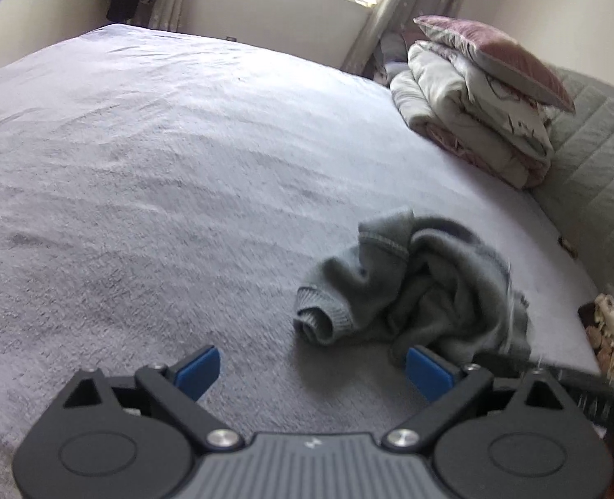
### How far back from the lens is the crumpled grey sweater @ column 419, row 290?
about 0.256 m

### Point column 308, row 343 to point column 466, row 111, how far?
about 0.842 m

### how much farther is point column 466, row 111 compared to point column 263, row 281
about 0.493 m

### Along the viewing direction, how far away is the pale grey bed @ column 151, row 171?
about 0.310 m

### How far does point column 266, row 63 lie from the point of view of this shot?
about 0.935 m

